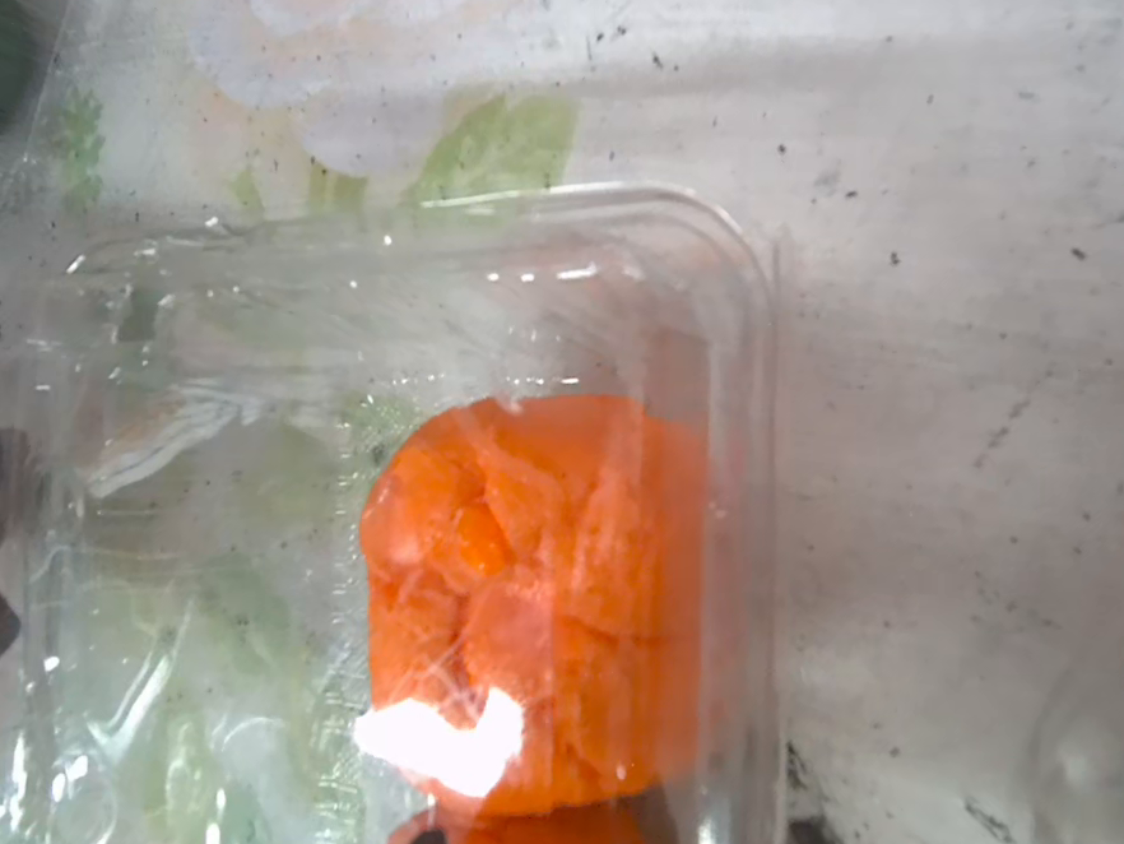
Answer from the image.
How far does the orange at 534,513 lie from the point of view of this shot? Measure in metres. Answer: 0.134 metres
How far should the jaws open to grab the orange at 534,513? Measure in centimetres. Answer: 5.4 centimetres
